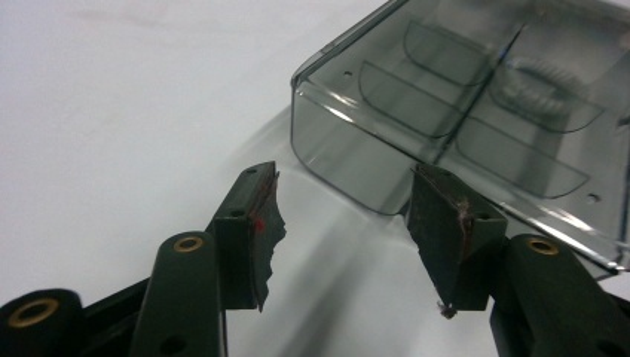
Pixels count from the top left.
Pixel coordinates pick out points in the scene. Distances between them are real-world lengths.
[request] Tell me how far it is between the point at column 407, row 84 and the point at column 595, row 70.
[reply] The distance of the point at column 407, row 84 from the point at column 595, row 70 is about 124 mm.
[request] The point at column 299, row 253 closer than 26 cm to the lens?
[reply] Yes.
